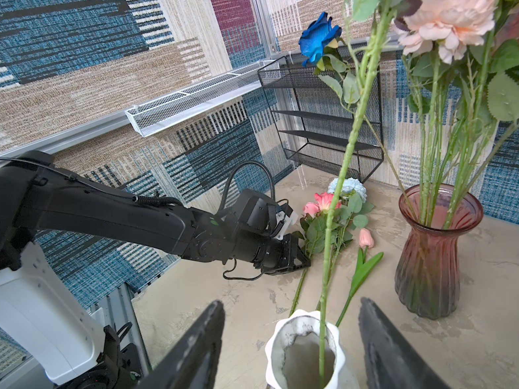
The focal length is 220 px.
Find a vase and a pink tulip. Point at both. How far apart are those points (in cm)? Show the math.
Vase: at (428, 273), depth ≈ 35.7 cm
Pink tulip: at (366, 241), depth ≈ 53.3 cm
Offset across the image ≈ 4.1 cm
Depth offset = 53.3 - 35.7 = 17.6 cm
Straight-line distance = sqrt(offset across the image^2 + depth offset^2) = sqrt(4.1^2 + 17.6^2) = 18.1 cm
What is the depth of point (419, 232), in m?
0.326
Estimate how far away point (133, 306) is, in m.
0.594
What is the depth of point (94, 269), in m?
0.611
